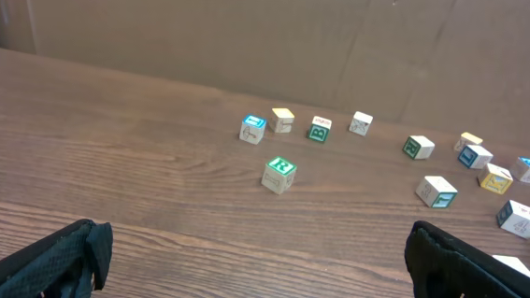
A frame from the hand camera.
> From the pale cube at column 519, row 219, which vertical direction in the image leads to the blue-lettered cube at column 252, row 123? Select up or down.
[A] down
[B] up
B
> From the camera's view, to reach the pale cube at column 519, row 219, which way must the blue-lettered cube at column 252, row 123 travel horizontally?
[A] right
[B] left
A
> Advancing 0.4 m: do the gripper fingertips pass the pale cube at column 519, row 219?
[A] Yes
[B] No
A
